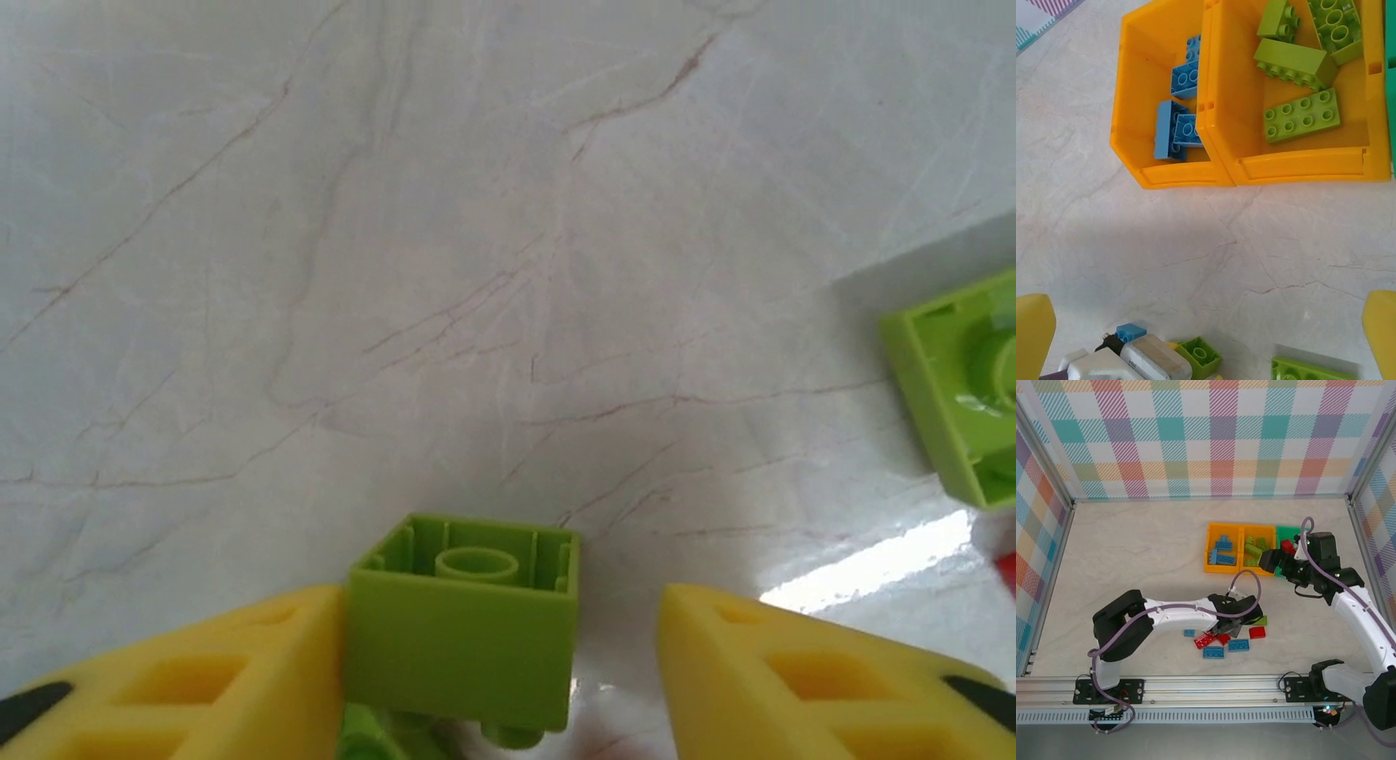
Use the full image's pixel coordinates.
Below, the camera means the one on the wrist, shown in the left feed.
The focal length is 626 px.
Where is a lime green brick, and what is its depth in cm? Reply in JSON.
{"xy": [464, 634], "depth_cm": 8.3}
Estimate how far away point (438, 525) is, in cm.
10.9
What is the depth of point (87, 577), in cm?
12.6
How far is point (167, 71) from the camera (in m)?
0.119
